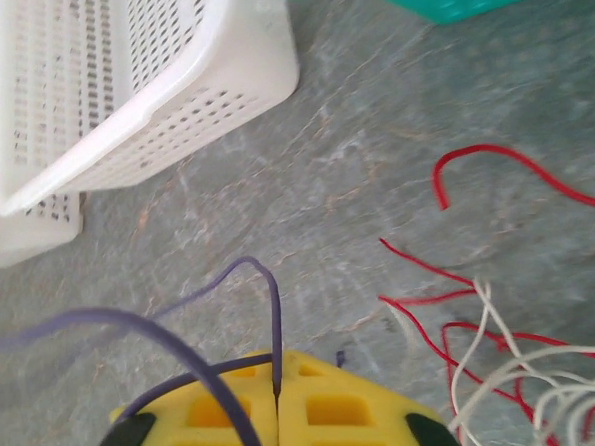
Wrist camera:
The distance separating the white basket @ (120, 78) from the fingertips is 35.8cm.
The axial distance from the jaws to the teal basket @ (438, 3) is 12.4cm.
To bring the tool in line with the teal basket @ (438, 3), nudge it right.
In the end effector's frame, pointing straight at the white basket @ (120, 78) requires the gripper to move up.
